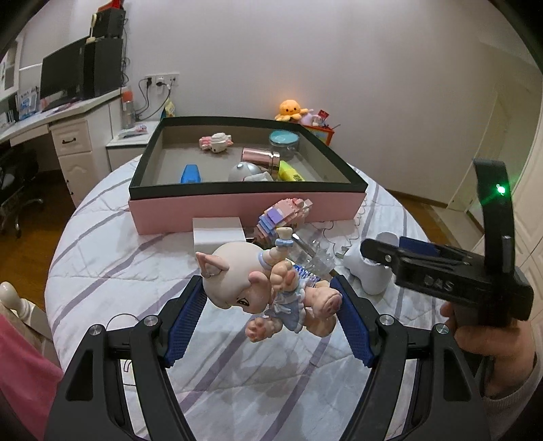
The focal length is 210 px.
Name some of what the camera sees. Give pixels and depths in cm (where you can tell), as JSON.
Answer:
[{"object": "pig figurine", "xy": [265, 288], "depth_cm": 9.3}, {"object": "rose-gold tin", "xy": [260, 158], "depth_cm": 26.7}, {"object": "white box", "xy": [217, 234], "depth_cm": 19.1}, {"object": "teal-lidded jar", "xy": [284, 142], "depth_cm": 35.2}, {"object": "monitor", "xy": [64, 71]}, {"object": "yellow bottle", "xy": [290, 171], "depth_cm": 30.5}]

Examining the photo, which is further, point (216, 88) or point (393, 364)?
point (216, 88)

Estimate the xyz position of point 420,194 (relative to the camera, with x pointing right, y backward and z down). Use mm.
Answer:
(1882, -2020, -350)

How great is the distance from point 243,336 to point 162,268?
9.4 cm

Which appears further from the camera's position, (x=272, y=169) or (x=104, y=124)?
(x=104, y=124)

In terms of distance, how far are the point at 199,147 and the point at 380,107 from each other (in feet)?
5.297

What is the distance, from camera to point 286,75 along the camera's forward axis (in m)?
1.120

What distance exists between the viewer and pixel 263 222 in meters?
0.194

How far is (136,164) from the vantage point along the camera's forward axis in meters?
0.287

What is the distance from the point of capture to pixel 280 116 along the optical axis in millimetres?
1203

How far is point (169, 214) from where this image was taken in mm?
190

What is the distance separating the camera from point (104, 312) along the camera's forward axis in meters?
0.123

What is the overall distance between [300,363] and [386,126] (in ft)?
6.143

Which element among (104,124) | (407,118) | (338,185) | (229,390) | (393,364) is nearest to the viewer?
(393,364)

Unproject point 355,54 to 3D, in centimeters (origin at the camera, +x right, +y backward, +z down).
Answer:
(62.5, -101.1, -118.6)

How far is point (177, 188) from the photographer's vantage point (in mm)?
176

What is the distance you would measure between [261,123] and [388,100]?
154.8cm

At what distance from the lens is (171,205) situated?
184 millimetres
